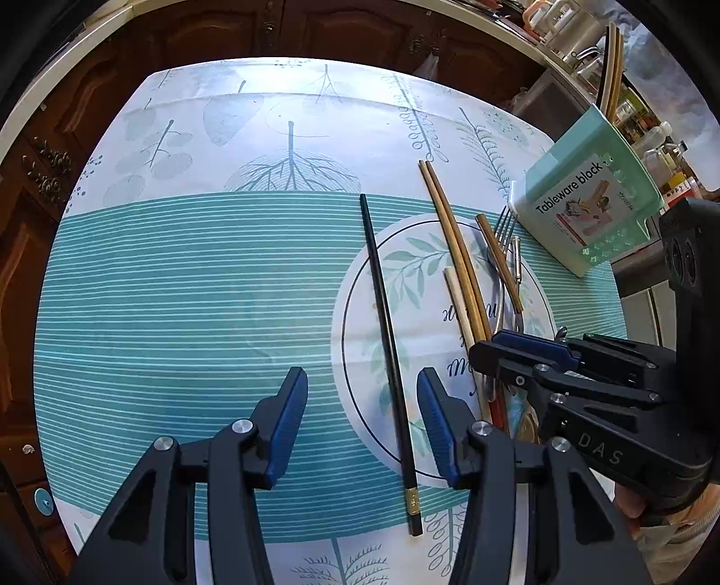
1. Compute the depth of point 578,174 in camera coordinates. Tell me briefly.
Somewhere near 15.2 cm.
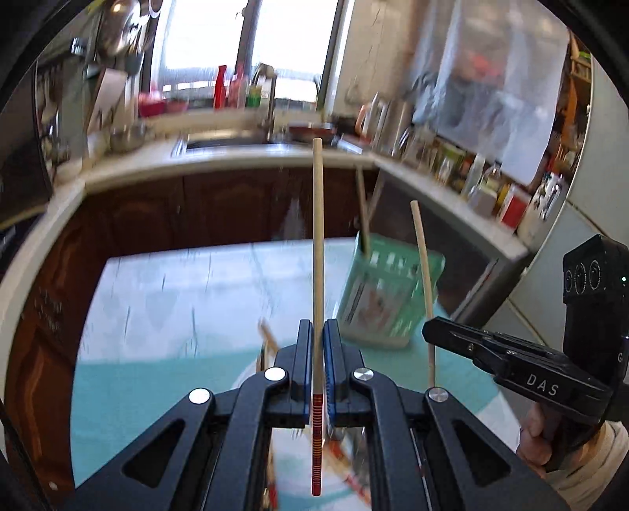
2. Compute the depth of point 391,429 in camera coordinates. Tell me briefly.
Somewhere near 5.2 cm.
